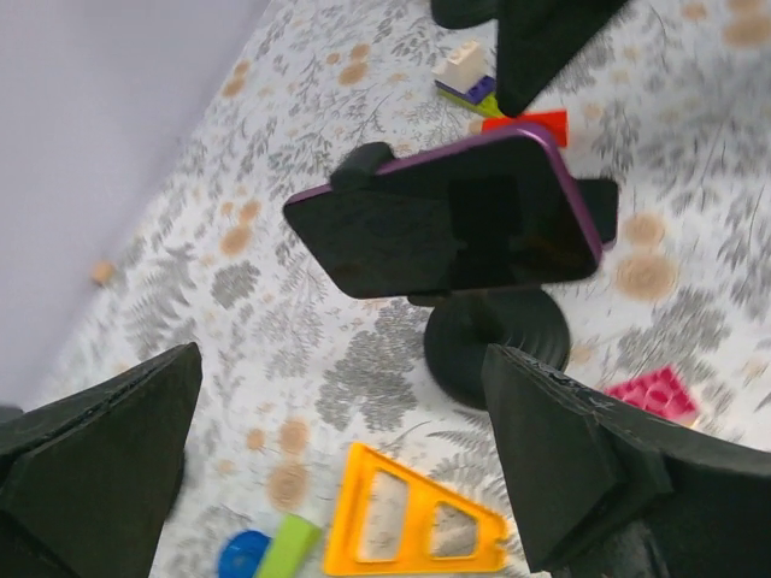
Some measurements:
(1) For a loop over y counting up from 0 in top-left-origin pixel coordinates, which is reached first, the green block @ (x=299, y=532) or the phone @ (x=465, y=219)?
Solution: The phone
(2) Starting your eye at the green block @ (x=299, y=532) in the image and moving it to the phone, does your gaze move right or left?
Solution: Right
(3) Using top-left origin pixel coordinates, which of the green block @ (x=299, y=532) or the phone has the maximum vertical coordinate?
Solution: The green block
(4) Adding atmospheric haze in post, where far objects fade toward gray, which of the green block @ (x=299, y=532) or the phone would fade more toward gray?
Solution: The green block
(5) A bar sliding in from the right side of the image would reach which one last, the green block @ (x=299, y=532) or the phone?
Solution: The green block
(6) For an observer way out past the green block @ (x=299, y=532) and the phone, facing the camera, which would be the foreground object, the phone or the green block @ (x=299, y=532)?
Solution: The green block
